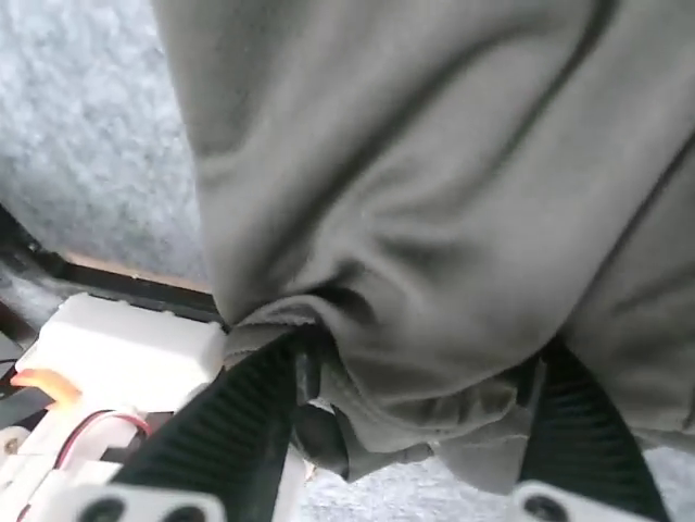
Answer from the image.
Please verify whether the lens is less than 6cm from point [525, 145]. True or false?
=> False
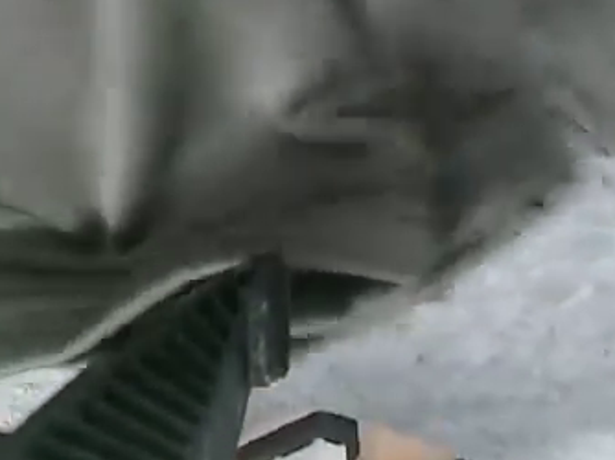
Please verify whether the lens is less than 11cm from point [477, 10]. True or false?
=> False
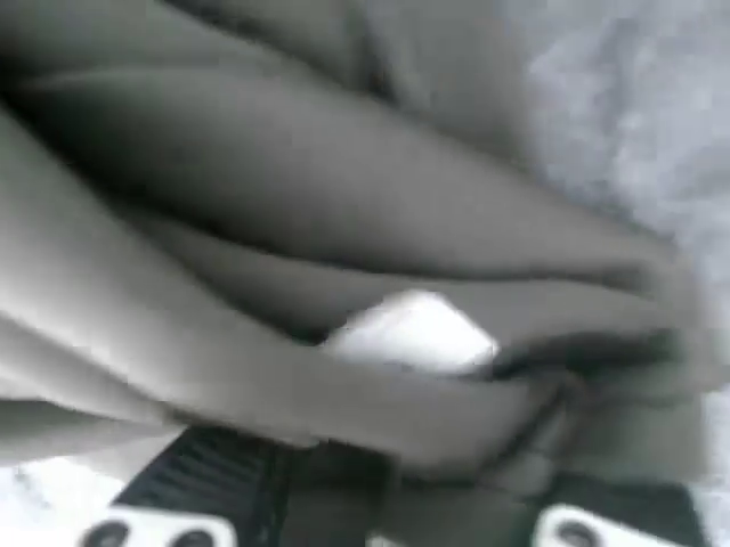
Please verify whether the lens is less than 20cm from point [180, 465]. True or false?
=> True
